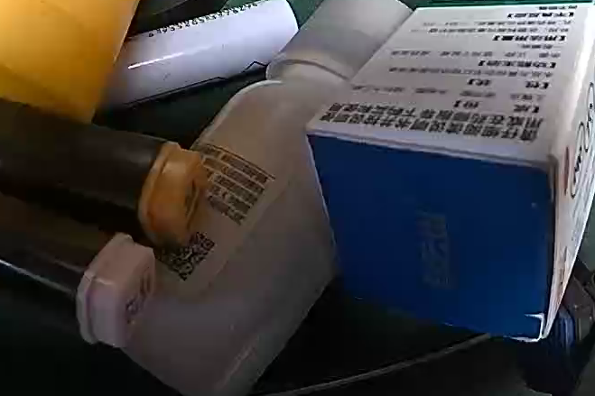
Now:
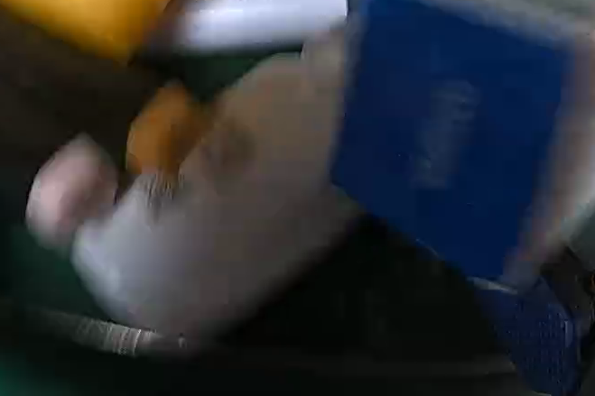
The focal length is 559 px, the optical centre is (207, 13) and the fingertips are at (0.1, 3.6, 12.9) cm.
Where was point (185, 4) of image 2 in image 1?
[135, 48]
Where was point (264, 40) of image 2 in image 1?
[223, 69]
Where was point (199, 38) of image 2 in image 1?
[154, 86]
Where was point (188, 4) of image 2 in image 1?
[138, 47]
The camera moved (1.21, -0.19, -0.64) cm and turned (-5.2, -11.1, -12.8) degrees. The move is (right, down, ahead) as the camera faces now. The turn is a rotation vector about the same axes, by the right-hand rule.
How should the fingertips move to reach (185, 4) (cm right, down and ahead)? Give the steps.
Match in image 1: (135, 48)
Lens distortion: small
With the camera's turn undone = (135, 48) rotated by (5.2, 11.1, 12.8) degrees = (243, -7)
Parallax in x = 243 - 185 = 58 px
Pixels from centre = 243 - 207 = 36 px
Depth = (focal length * move right - pixels from centre * move ahead) / parallax = (559 * 1.21 - 36 * (-0.64)) / 58 = (676.39 - (-23.04)) / 58 = 699.43 / 58 = 12.1 cm
Right of the camera = (x - centre x) * depth / focal length = (185 - 207) * 12.1 / 559 = -0.5 cm
Down from the camera = (y - centre y) * depth / focal length = (4 - 13) * 12.1 / 559 = -0.2 cm
From the fingertips = (right, down, depth) - fingertips = (-0.5, -0.2, 12.1) - (0.1, 3.6, 12.9) = (-0.6, -3.8, -0.8) cm
Would the fingertips close on that exact spot? no
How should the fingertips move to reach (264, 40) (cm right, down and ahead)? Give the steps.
Match in image 1: (223, 69)
Lens distortion: small
With the camera's turn undone = (223, 69) rotated by (5.2, 11.1, 12.8) degrees = (325, 33)
Parallax in x = 325 - 264 = 61 px
Pixels from centre = 325 - 207 = 118 px
Depth = (focal length * move right - pixels from centre * move ahead) / parallax = (559 * 1.21 - 118 * (-0.64)) / 61 = (676.39 - (-75.52)) / 61 = 751.91 / 61 = 12.3 cm
Right of the camera = (x - centre x) * depth / focal length = (264 - 207) * 12.3 / 559 = 1.3 cm
Down from the camera = (y - centre y) * depth / focal length = (40 - 13) * 12.3 / 559 = 0.6 cm
From the fingertips = (right, down, depth) - fingertips = (1.3, 0.6, 12.3) - (0.1, 3.6, 12.9) = (1.2, -3.0, -0.6) cm
Would the fingertips close on that exact spot? no
